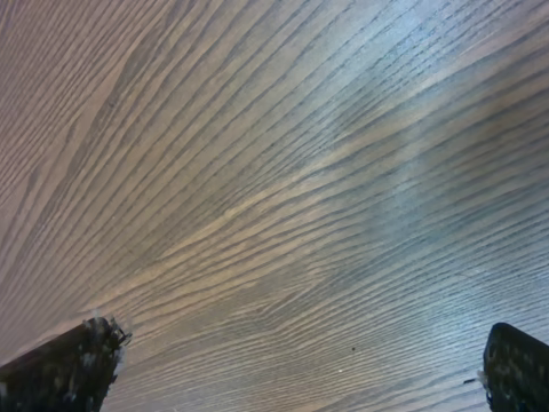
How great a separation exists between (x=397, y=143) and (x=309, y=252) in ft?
0.30

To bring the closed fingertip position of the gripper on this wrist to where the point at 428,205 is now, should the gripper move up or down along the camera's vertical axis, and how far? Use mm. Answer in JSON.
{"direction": "up", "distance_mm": 35}

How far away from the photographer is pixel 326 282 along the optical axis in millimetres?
245

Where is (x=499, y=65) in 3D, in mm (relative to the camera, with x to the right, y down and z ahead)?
(104, -65, 162)

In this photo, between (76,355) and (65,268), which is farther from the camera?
(65,268)

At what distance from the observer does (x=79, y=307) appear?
377 millimetres

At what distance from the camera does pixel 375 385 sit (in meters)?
0.26

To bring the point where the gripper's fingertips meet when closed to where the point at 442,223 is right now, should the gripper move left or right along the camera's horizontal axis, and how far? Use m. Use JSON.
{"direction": "right", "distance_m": 0.085}

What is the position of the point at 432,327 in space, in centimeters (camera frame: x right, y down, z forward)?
(9.9, 7.6, 22.4)

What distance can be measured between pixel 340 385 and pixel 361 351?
1.52 inches

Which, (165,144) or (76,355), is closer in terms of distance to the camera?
(76,355)

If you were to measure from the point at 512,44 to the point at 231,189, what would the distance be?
0.18 meters

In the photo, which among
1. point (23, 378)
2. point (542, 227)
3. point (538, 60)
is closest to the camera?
point (23, 378)

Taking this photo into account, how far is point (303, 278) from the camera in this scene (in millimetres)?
252

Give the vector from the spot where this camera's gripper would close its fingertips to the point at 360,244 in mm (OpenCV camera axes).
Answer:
(45, -11, 130)

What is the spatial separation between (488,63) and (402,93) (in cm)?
4.1

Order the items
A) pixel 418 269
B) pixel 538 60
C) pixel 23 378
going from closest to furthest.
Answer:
pixel 23 378, pixel 538 60, pixel 418 269

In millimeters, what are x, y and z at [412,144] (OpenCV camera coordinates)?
(73, -33, 192)

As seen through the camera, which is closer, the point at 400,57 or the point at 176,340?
the point at 400,57

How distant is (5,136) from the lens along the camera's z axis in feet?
1.09

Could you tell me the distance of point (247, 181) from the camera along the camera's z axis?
244 mm

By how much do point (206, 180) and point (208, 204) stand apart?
1.7 cm

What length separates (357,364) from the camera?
0.847ft

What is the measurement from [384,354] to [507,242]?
111mm

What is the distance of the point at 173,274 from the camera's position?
11.97 inches

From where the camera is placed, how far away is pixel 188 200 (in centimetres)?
27.1

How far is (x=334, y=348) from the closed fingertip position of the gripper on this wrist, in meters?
0.18
